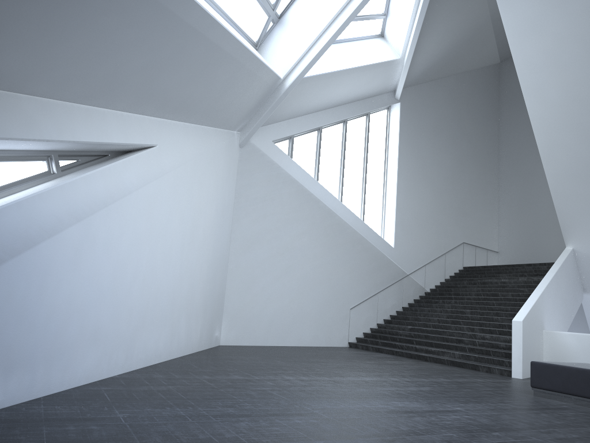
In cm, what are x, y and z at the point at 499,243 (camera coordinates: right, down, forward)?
(1014, 110, 2536)

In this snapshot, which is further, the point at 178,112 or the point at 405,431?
the point at 178,112

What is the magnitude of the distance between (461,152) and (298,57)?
13124 mm

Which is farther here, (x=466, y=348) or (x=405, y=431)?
(x=466, y=348)

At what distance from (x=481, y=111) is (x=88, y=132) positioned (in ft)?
73.9

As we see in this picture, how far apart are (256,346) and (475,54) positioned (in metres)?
16.4

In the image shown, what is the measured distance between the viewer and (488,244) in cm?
2473

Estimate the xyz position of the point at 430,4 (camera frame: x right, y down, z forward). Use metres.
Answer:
(3.99, -6.38, 15.03)

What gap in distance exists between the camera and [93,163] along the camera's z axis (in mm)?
7456

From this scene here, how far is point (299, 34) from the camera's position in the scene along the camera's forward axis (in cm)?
1264

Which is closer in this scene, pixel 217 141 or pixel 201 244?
pixel 201 244

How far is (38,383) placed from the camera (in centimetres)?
536

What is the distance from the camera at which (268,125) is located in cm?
1555

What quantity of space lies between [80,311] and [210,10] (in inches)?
187

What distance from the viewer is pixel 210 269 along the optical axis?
40.3ft

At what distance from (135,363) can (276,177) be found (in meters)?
8.64

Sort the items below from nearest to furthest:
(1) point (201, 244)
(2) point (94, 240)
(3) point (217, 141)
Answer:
1. (2) point (94, 240)
2. (1) point (201, 244)
3. (3) point (217, 141)

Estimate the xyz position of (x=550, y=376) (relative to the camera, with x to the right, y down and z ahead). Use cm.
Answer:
(419, 254, 837)

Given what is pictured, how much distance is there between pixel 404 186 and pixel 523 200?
781 cm

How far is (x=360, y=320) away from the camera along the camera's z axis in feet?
58.5

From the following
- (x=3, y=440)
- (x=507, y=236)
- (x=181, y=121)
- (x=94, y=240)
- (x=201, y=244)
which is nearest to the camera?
(x=3, y=440)

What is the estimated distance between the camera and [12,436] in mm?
3900

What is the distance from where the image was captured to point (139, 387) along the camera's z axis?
6.46m
